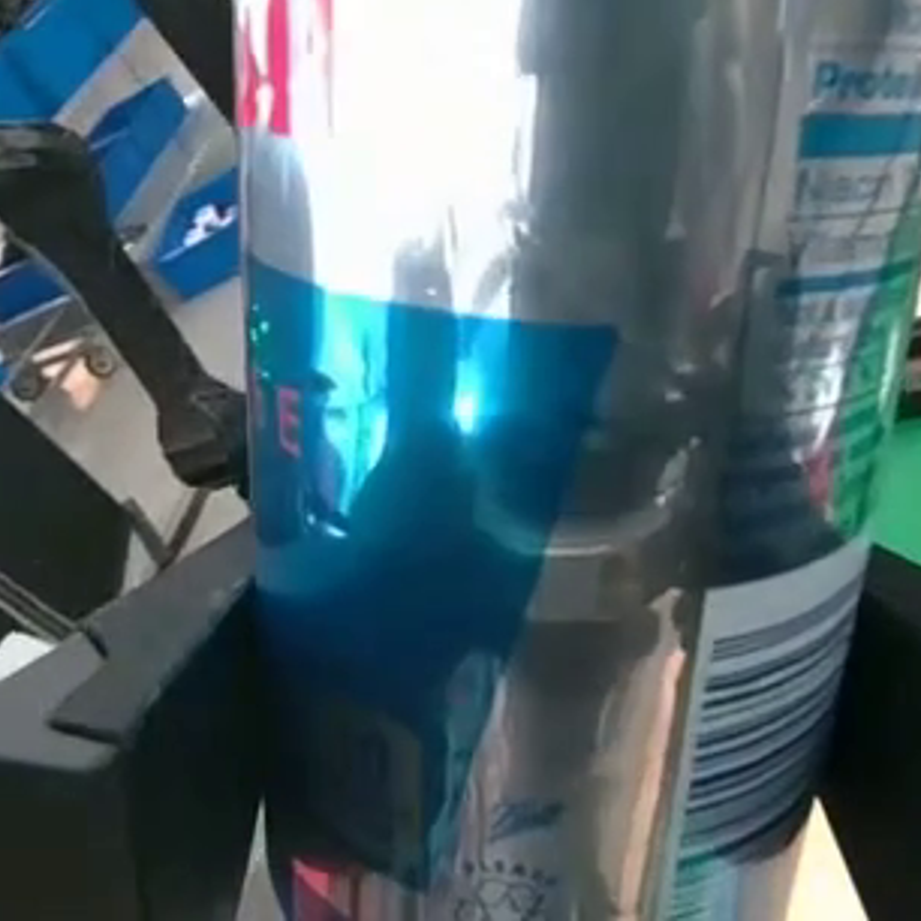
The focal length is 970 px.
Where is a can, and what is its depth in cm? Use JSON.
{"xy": [600, 43], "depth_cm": 5.6}
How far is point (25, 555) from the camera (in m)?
2.241
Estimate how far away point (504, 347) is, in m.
0.063
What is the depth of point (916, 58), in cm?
6.2
